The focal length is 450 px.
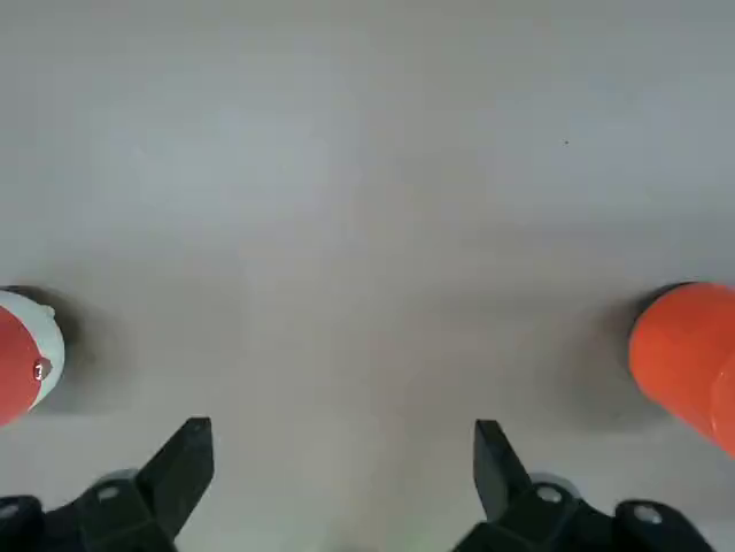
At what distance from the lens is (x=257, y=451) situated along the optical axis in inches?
26.40

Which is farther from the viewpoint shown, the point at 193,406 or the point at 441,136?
the point at 193,406

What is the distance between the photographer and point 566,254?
60.3cm

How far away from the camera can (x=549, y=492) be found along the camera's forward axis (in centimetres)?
9.7

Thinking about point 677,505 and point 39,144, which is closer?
point 39,144

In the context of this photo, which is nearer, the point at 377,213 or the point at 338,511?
the point at 377,213

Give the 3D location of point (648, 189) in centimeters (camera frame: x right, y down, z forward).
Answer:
(36.9, -12.3, 58.4)

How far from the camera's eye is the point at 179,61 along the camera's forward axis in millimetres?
570

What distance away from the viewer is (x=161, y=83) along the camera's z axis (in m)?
0.576

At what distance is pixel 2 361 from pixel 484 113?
0.658 metres

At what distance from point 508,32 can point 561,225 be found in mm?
254

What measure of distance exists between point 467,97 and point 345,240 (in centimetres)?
24.4

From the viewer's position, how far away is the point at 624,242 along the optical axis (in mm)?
598

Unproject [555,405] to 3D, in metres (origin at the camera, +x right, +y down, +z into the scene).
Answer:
(0.269, 0.178, 0.643)

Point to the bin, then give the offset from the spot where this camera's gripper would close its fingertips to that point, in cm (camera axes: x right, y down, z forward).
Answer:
(686, 360), offset (36.7, 3.8, 34.4)

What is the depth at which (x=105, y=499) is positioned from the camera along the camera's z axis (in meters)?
0.095

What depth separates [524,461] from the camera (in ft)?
2.169

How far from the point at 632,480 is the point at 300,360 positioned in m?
0.528
